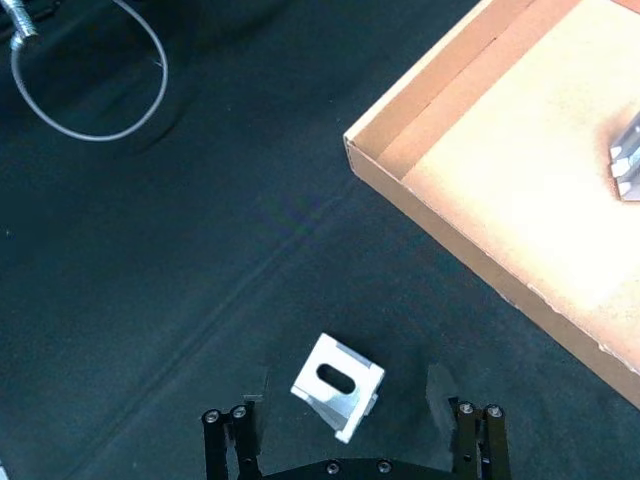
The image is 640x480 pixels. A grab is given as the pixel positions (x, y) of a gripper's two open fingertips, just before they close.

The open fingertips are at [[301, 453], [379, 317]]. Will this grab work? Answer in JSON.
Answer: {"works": true}

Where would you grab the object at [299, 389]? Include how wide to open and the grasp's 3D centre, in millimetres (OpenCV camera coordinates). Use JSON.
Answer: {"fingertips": [[314, 432], [379, 343]], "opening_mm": 54, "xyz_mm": [14, 74, 197]}

